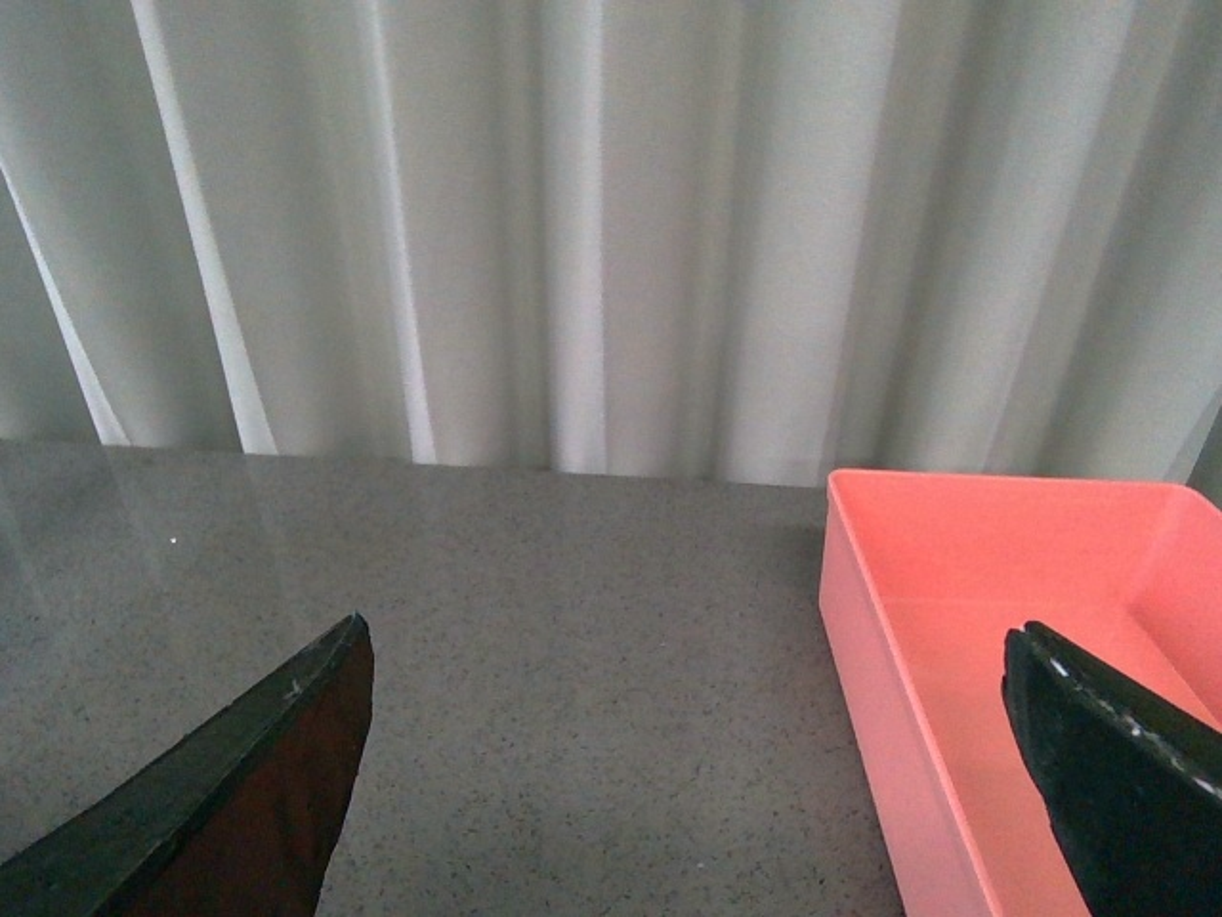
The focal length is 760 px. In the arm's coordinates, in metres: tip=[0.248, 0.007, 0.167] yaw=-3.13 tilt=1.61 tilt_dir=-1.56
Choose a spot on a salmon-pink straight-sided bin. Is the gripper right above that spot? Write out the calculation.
Salmon-pink straight-sided bin: pixel (871, 671)
Going straight down, the gripper lands: below the picture
Gap right in the picture ≈ 0.129 m
Gap up in the picture ≈ 0.230 m
Picture right, in the arm's axes = (cos(yaw), sin(yaw)) = (cos(-3.13), sin(-3.13)) = (-1.000, -0.012)
Picture up, in the arm's axes = (-sin(yaw), cos(yaw)) = (0.012, -1.000)
Move = gap right * picture right + gap up * picture up = 0.129 * (-1.000, -0.012) + 0.230 * (0.012, -1.000) = (-0.126, -0.232) m
New position = tip + move = (0.248, 0.007) + (-0.126, -0.232) = (0.122, -0.225) m
Length of the move = sqrt((-0.126)^2 + (-0.232)^2) = 0.264 m
Lined up (within 0.02 m)? 0.264 >= 0.02, so no
